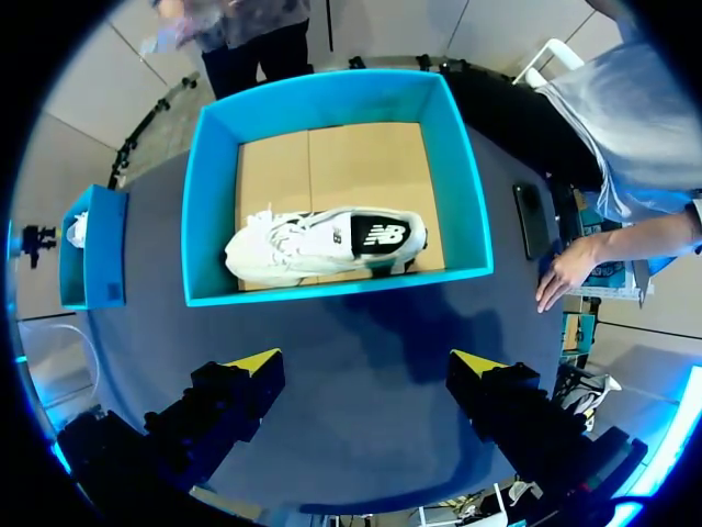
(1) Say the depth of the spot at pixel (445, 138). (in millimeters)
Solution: 287 millimeters
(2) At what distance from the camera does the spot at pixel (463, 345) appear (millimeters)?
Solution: 376 millimeters
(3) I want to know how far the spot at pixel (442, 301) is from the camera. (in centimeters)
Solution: 37.5 centimeters
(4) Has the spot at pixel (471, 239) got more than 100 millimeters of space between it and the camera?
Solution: Yes
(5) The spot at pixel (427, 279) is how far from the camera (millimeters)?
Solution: 232 millimeters
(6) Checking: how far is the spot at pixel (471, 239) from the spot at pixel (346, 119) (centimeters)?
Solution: 29.8 centimeters
